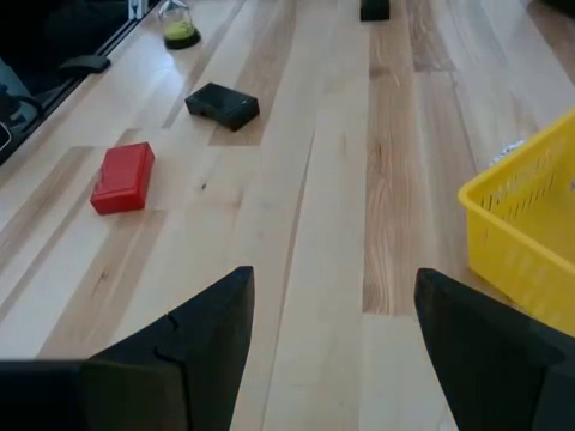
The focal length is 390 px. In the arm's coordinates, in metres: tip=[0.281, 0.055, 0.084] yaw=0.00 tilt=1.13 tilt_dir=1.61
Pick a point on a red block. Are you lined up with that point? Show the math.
Red block: pixel (121, 187)
Spot straight below the gripper: (344, 408)
Offset right in the image ≈ -0.148 m
Offset up in the image ≈ 0.148 m
Image right, in the arm's axes = (cos(yaw), sin(yaw)) = (cos(0.00), sin(0.00)) = (1.000, 0.000)
Image up, in the arm's axes = (-sin(yaw), cos(yaw)) = (0.000, 1.000)
Move = offset right * image right + offset up * image up = -0.148 * (1.000, 0.000) + 0.148 * (0.000, 1.000) = (-0.148, 0.148) m
Target = tip + move = (0.281, 0.055) + (-0.148, 0.148) = (0.133, 0.203) m
Distance to move = sqrt((-0.148)^2 + 0.148^2) = 0.209 m
Lined up (within 0.02 m)? 0.209 >= 0.02, so no
